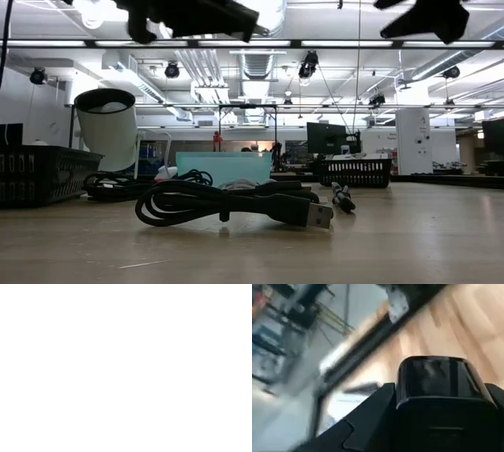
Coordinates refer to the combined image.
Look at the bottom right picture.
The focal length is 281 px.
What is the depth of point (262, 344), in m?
3.46
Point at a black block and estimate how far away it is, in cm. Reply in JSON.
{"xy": [435, 422], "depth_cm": 8.0}
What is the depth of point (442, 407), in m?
0.08
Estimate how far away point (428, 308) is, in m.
0.56
